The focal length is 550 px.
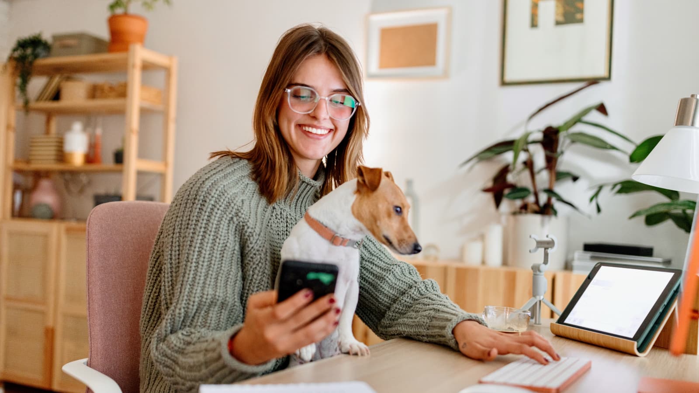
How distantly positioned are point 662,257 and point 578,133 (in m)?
0.64

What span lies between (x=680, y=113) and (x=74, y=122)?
3468 mm

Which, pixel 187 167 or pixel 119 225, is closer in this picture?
pixel 119 225

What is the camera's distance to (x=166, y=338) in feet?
3.28

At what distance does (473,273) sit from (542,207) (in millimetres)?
424

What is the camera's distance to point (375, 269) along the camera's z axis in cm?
132

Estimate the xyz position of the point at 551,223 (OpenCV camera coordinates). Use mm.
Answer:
(855, 115, 2328)

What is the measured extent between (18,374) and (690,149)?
352 cm

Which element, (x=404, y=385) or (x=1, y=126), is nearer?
(x=404, y=385)

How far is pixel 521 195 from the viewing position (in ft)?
7.73

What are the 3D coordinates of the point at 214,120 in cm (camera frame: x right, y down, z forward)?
(-79, -45, 324)

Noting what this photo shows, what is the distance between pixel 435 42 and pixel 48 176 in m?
2.64

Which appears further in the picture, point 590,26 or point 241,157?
point 590,26

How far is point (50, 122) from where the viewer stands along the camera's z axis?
367 centimetres

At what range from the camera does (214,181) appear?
1.11m

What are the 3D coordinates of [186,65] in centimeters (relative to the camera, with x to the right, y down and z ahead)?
(-99, -80, 334)

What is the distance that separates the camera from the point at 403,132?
9.23 feet

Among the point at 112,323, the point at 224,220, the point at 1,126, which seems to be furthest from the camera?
the point at 1,126

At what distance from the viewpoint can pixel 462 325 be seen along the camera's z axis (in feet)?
3.76

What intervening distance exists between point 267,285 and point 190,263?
0.55 ft

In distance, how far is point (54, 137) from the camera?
3346 mm

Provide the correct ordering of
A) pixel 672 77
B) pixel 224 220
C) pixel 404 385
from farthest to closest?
pixel 672 77
pixel 224 220
pixel 404 385

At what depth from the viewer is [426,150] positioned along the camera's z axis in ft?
9.07
